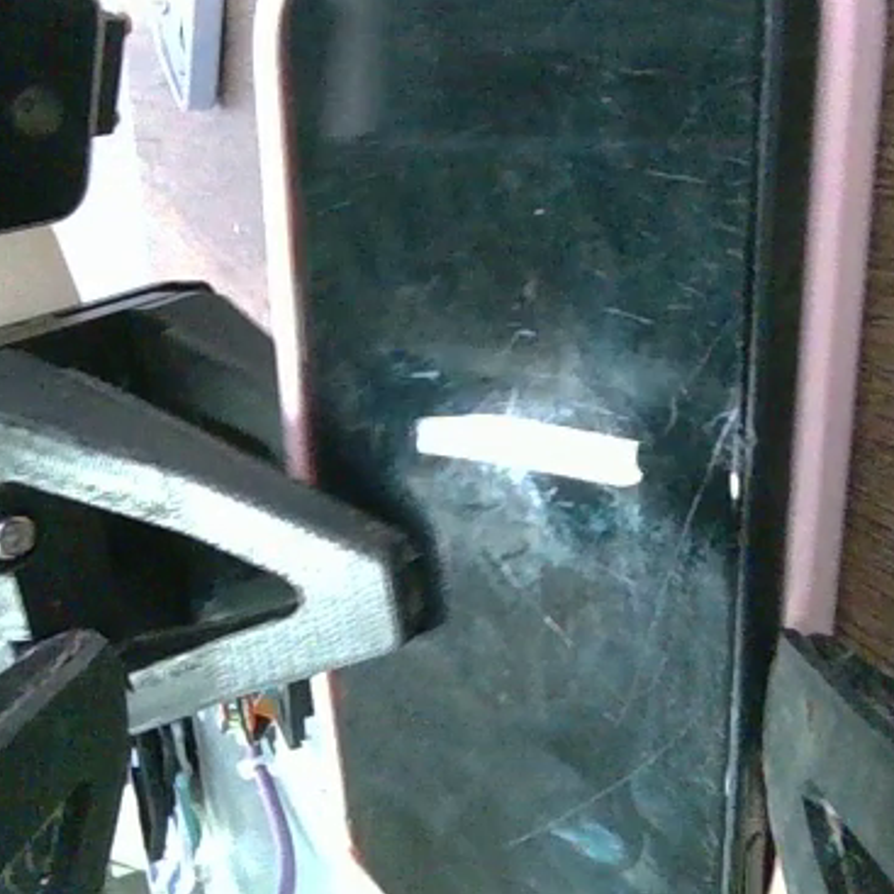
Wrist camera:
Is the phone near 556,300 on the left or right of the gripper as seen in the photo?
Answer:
Right, that's it.
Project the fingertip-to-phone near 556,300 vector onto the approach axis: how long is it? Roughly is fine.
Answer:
The phone near 556,300: 0.02 metres.
